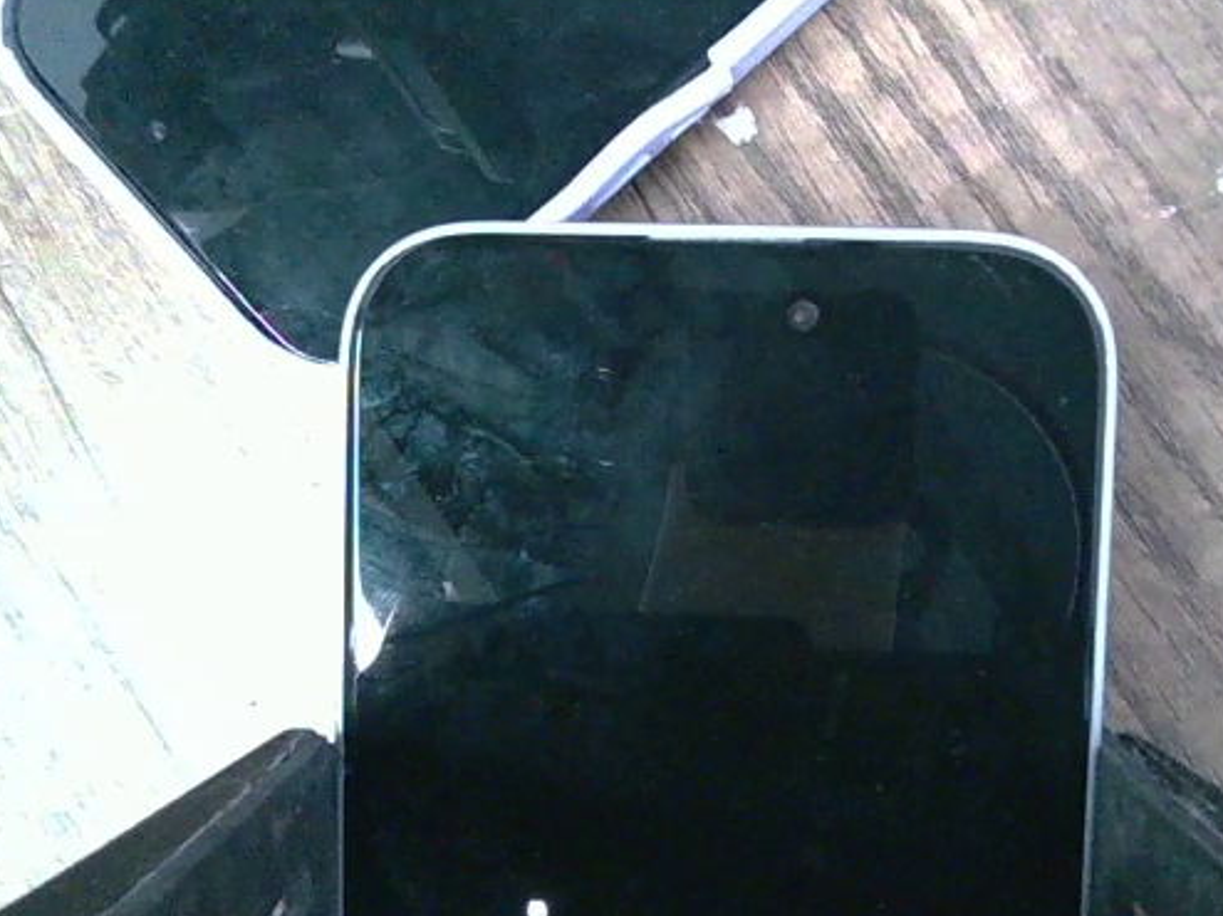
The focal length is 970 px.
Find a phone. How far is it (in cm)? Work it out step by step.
Position in the image: (729, 535)
Edges: (349, 630), (1101, 633)
Size in the image = √((1101 - 349)² + (633 - 630)²) = 752 px
Actual size ≈ 6.9 cm
Depth = focal length · actual size / size in the image = 970 · 6.9 / 752 = 8.9 cm
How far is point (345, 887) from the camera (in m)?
0.089
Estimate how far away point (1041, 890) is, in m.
0.086
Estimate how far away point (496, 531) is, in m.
0.090
